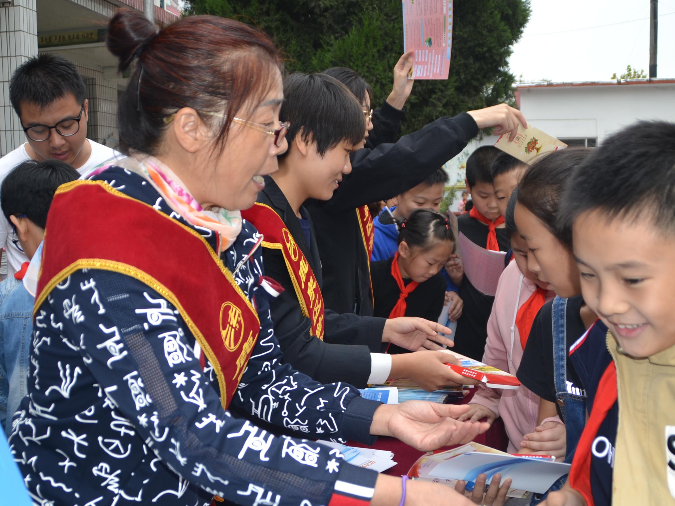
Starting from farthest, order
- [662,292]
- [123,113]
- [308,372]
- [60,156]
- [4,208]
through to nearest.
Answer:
[60,156]
[4,208]
[308,372]
[123,113]
[662,292]

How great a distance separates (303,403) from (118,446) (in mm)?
566

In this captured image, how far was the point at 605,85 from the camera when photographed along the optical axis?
53.6 feet

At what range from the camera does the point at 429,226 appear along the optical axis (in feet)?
11.2

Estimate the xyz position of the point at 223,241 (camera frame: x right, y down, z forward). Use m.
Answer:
(-0.23, -0.02, 1.31)

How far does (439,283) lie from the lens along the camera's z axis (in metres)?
3.57

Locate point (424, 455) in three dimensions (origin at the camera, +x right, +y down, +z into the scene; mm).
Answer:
(232, 542, 1708)

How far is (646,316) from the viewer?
3.66ft

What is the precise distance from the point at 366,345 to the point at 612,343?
1.19 meters

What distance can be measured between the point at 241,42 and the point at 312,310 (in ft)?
3.14

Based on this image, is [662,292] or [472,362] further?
[472,362]

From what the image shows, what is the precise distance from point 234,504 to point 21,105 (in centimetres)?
202

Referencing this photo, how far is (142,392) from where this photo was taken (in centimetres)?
104

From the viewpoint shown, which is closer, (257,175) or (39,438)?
(39,438)

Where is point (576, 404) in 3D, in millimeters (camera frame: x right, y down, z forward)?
(616, 390, 1646)

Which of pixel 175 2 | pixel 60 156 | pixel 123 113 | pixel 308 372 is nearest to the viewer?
pixel 123 113

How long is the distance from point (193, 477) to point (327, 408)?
61cm

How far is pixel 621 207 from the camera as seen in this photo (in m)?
1.15

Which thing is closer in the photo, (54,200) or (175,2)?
(54,200)

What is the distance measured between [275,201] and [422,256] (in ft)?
4.93

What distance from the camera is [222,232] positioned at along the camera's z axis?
50.1 inches

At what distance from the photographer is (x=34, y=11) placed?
7.71 m

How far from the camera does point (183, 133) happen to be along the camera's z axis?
1.28 m
